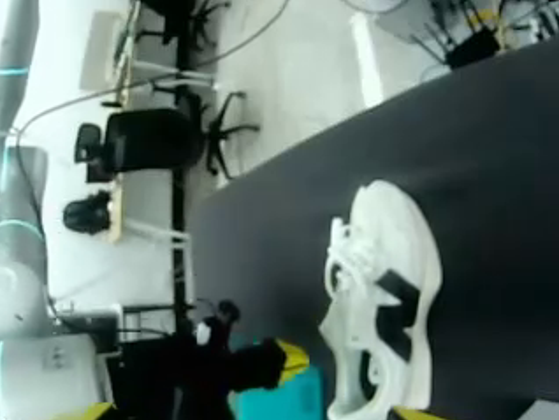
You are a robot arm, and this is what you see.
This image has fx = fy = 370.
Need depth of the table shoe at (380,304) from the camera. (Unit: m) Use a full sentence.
In this image, the depth of the table shoe at (380,304) is roughly 0.377 m.
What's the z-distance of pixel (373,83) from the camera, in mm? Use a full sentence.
From where the picture was taken, pixel (373,83) is about 1546 mm away.
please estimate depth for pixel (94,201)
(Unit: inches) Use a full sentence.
Pixel (94,201) lies at roughly 115.3 in from the camera.
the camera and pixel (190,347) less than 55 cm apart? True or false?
True.
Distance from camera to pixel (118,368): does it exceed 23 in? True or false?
False.
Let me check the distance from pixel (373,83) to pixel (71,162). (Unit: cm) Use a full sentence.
The real-world distance between pixel (373,83) and pixel (71,162) is approximately 268.1 cm.
